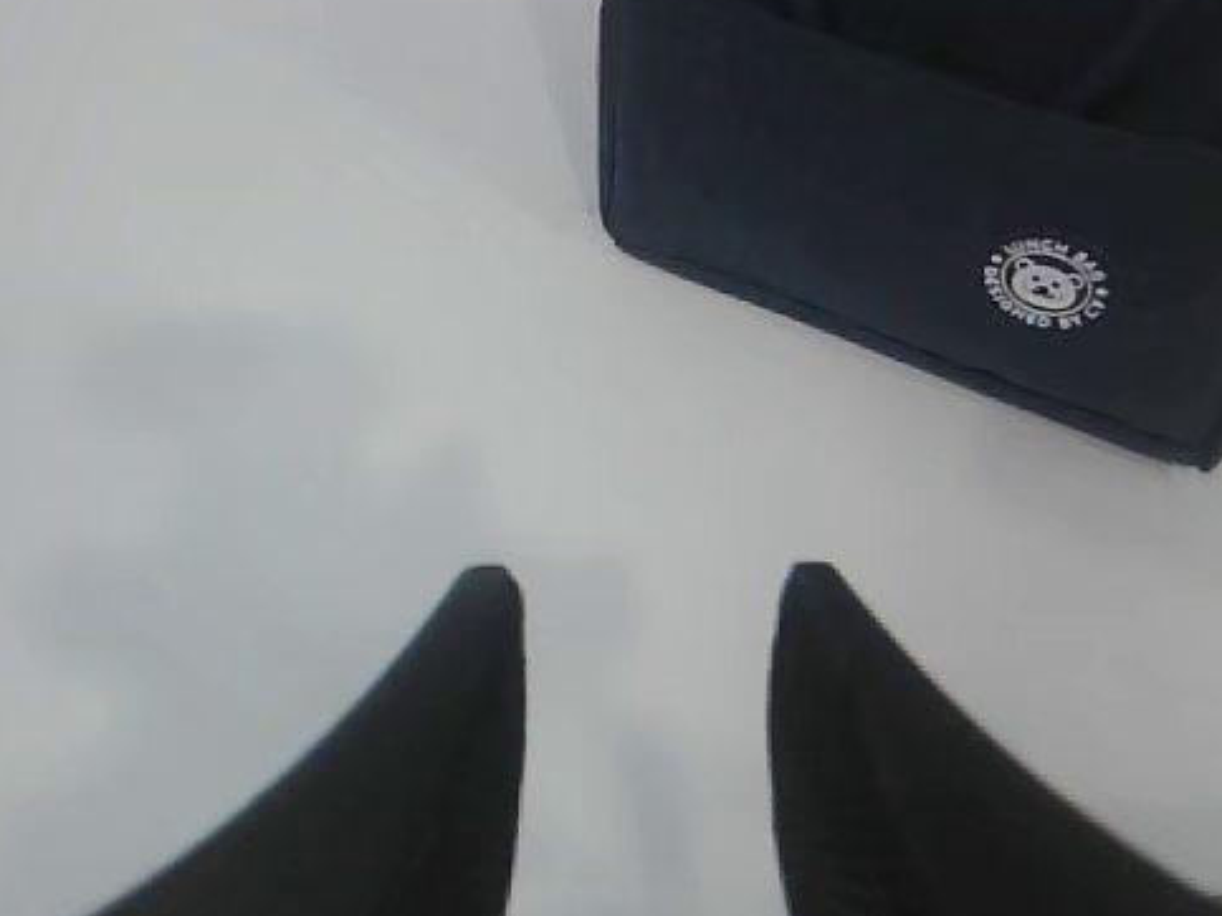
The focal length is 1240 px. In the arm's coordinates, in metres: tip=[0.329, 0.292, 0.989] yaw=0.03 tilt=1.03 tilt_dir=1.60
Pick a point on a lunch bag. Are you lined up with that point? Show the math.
Lunch bag: pixel (1028, 89)
Going straight down, the gripper lands: below the image
Offset right in the image ≈ 0.092 m
Offset up in the image ≈ 0.178 m
Image right, in the arm's axes = (cos(yaw), sin(yaw)) = (cos(0.03), sin(0.03)) = (1.000, 0.030)
Image up, in the arm's axes = (-sin(yaw), cos(yaw)) = (-0.030, 1.000)
Move = offset right × image right + offset up × image up = 0.092 × (1.000, 0.030) + 0.178 × (-0.030, 1.000) = (0.087, 0.181) m
Goal = tip + move = (0.329, 0.292) + (0.087, 0.181) = (0.416, 0.473) m
Distance to move = √(0.087² + 0.181²) = 0.201 m
Lined up (within 0.02 m)? 0.201 ≥ 0.02, so no
